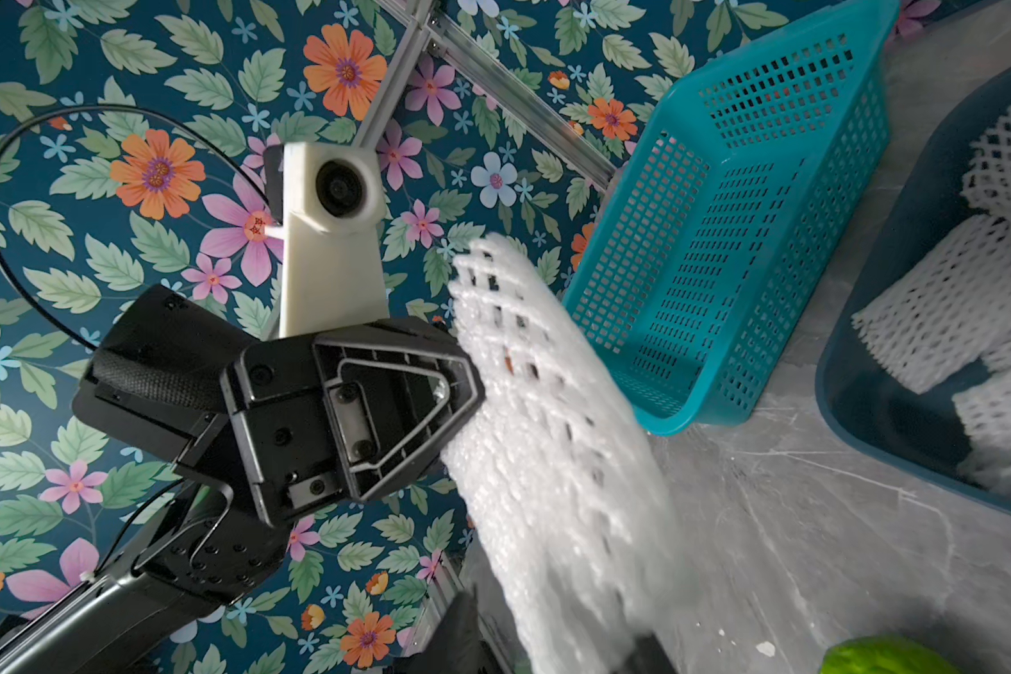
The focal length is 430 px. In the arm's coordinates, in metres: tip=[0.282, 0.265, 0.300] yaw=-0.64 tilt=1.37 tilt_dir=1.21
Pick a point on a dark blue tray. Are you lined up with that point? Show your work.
Dark blue tray: pixel (900, 427)
Spot straight below the gripper: (531, 613)
Gap right in the image ≈ 0.044 m
Gap up in the image ≈ 0.147 m
Image right, in the arm's axes = (cos(yaw), sin(yaw)) = (cos(-0.64), sin(-0.64)) = (0.802, -0.597)
Image up, in the arm's axes = (-sin(yaw), cos(yaw)) = (0.597, 0.802)
Move = gap right * image right + gap up * image up = 0.044 * (0.802, -0.597) + 0.147 * (0.597, 0.802) = (0.123, 0.092) m
Goal = tip + move = (0.282, 0.265) + (0.123, 0.092) = (0.405, 0.357) m
Length of the move = sqrt(0.123^2 + 0.092^2) = 0.154 m
Lined up (within 0.02 m)? 0.154 >= 0.02, so no
